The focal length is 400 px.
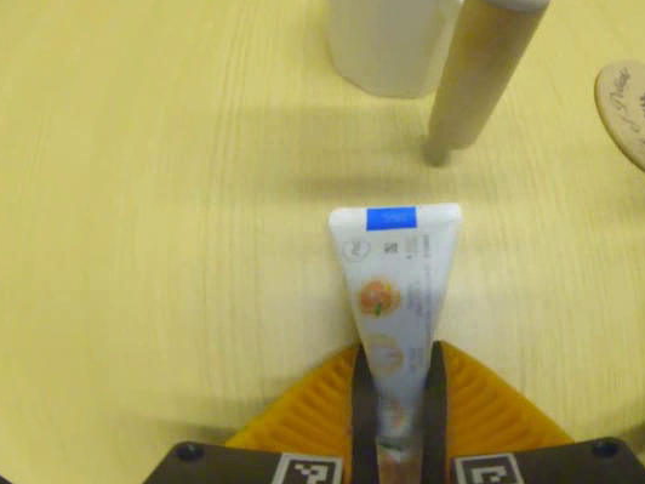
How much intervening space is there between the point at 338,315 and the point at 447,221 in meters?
0.07

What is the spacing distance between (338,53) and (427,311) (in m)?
0.14

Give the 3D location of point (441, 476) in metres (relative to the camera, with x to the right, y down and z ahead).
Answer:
(0.024, 0.065, 0.075)

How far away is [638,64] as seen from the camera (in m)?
0.17

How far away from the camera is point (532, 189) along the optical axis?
6.55 inches

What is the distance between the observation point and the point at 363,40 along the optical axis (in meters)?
0.15

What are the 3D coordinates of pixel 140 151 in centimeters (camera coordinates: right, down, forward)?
(-9.9, -5.0, 18.6)

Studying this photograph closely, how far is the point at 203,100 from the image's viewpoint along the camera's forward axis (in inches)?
7.45

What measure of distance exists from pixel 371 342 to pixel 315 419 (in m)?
0.04

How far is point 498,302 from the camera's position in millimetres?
159

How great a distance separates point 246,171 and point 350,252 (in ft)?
0.22

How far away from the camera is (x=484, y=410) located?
100 millimetres

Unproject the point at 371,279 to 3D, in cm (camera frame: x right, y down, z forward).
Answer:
(1.9, 1.7, 15.3)

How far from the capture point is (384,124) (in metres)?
0.18

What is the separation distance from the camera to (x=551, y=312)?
15.5 cm

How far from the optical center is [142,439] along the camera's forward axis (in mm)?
157

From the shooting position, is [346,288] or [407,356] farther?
[346,288]

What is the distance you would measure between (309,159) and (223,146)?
0.04 meters

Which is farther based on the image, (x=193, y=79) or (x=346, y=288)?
(x=193, y=79)

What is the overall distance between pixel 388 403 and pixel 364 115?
0.480ft

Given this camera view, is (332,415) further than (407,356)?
No

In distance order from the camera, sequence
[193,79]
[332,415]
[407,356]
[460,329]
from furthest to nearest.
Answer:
[193,79], [460,329], [407,356], [332,415]

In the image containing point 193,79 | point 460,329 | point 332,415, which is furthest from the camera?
point 193,79
